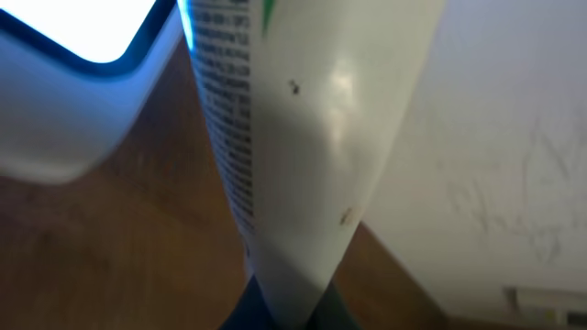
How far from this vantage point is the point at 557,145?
0.206 metres

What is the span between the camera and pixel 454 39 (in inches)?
6.52

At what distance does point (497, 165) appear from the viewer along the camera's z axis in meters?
0.238

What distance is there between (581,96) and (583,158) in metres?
0.063

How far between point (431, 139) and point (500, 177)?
7.3 cm

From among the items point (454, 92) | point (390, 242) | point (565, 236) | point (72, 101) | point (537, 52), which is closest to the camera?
point (72, 101)

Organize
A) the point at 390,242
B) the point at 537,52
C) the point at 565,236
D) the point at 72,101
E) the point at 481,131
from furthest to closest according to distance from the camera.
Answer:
the point at 390,242
the point at 565,236
the point at 481,131
the point at 537,52
the point at 72,101

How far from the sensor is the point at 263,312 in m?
0.062

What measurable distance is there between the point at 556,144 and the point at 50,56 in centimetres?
28.4

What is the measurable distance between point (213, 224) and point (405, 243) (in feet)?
0.996

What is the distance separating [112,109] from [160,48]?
1.16 inches

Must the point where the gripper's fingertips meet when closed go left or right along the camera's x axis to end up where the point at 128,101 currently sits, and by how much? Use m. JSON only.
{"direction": "left", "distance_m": 0.060}

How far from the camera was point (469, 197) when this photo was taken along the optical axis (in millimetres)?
283

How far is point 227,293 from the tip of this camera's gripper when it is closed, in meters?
0.130

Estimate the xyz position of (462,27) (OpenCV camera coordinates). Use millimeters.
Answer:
(93, -74, 159)

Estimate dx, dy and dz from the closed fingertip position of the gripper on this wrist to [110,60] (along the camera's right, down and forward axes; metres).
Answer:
(-0.062, -0.070, 0.006)

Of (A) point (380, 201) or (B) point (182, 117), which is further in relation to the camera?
(A) point (380, 201)

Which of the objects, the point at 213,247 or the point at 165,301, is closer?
the point at 165,301

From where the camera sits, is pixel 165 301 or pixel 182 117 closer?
pixel 165 301

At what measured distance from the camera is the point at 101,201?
0.152 metres

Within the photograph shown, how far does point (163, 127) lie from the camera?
0.186 metres

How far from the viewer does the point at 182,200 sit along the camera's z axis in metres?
0.189

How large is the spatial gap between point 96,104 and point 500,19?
0.189 metres

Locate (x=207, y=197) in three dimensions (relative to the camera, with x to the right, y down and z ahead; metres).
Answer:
(-0.057, 0.023, 0.204)

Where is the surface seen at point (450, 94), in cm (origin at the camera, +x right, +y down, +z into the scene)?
(10.6, -4.6, 19.6)

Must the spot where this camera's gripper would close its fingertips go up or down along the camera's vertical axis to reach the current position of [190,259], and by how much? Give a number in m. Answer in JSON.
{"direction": "down", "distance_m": 0.026}

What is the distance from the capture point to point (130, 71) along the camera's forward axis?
10.6cm
